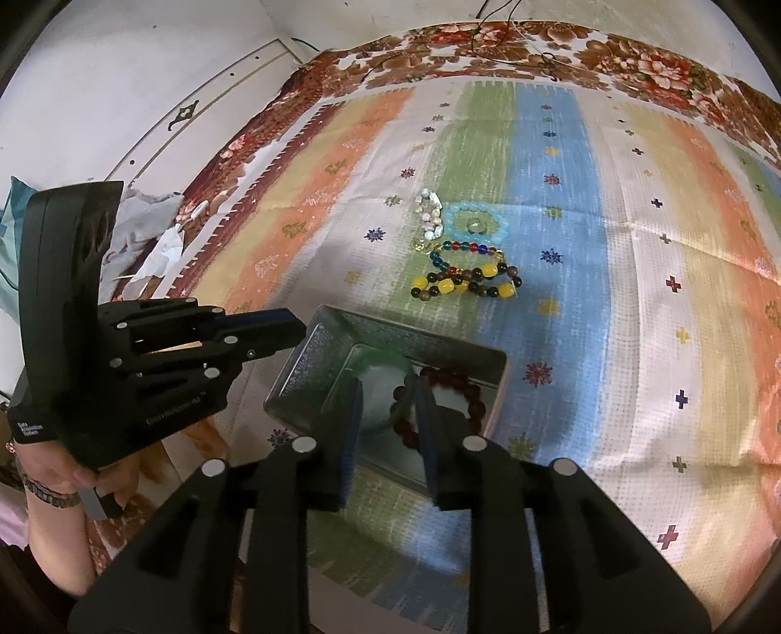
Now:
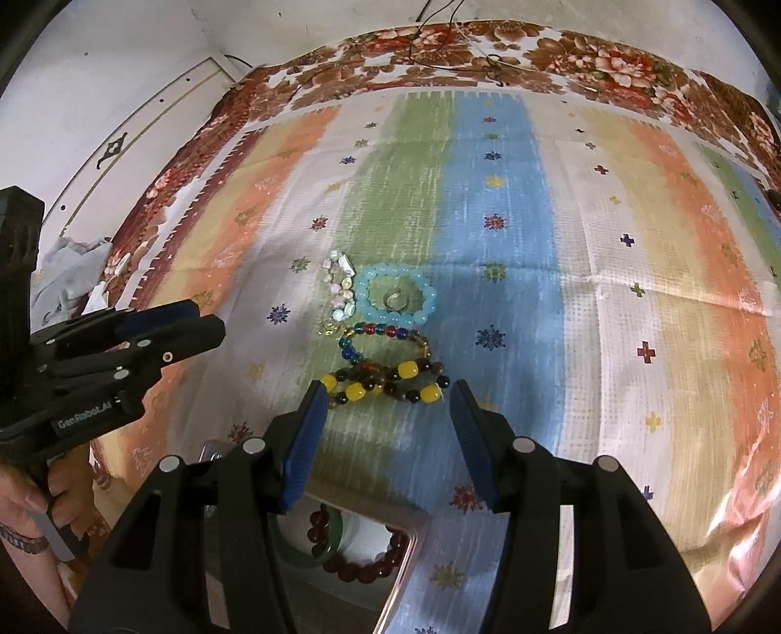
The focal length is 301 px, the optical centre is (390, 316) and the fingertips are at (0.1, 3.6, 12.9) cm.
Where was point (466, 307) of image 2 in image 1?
[532, 235]
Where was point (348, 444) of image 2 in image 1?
[437, 329]
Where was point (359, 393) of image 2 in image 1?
[449, 287]
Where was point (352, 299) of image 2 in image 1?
[440, 224]
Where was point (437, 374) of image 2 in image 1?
[511, 275]
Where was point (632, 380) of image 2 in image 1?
[663, 300]
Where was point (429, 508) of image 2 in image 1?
[505, 382]
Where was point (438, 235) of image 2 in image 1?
[508, 185]
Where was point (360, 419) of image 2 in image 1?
[448, 310]
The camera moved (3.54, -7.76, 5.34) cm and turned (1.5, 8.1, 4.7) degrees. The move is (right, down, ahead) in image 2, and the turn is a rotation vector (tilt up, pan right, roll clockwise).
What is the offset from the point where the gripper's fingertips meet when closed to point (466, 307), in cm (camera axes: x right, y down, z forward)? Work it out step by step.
Same point in image 1: (532, 235)
Lens distortion: too large to triangulate
Depth ≈ 23.4 cm
Right of the camera = (x − centre x) × depth / focal length = (466 − 390) × 23.4 / 301 = 5.9 cm
Down from the camera = (y − centre y) × depth / focal length = (307 − 316) × 23.4 / 301 = -0.7 cm
From the fingertips = (right, down, depth) − fingertips = (5.9, -0.7, 23.4) − (0.1, 3.6, 12.9) = (5.8, -4.3, 10.5) cm
Would the fingertips close on that exact spot? no
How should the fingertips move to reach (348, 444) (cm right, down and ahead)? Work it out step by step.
Same point in image 1: (437, 329)
Lens distortion: too large to triangulate
Depth ≈ 20.5 cm
Right of the camera ≈ -3.1 cm
Down from the camera ≈ 9.4 cm
From the fingertips = (right, down, depth) − fingertips = (-3.1, 9.4, 20.5) − (0.1, 3.6, 12.9) = (-3.2, 5.8, 7.6) cm
Would the fingertips close on that exact spot? no
